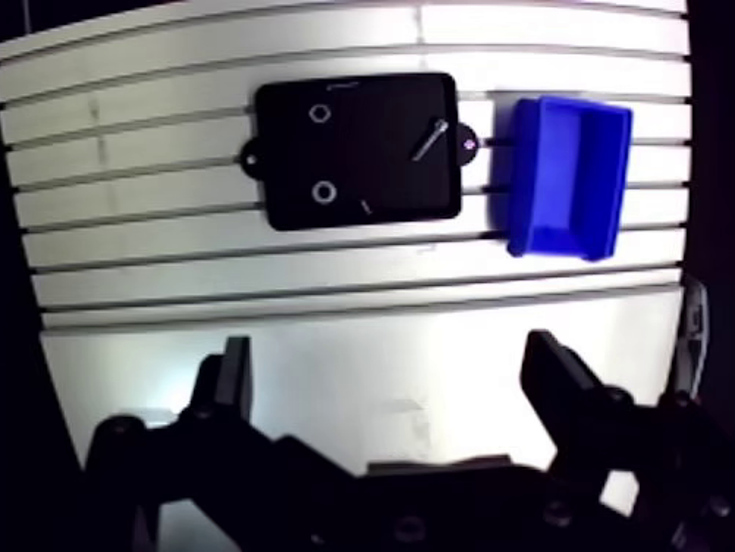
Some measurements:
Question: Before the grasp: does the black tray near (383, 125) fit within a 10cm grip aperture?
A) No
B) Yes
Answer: A

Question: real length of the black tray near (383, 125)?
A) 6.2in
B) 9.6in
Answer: B

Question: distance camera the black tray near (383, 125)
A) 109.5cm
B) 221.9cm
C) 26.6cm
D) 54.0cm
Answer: D

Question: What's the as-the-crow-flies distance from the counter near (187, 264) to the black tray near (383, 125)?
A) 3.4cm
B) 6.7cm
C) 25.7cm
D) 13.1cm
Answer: C

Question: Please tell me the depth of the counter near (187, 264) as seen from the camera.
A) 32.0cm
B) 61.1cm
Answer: B

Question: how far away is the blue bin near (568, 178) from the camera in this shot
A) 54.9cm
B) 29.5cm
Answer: A

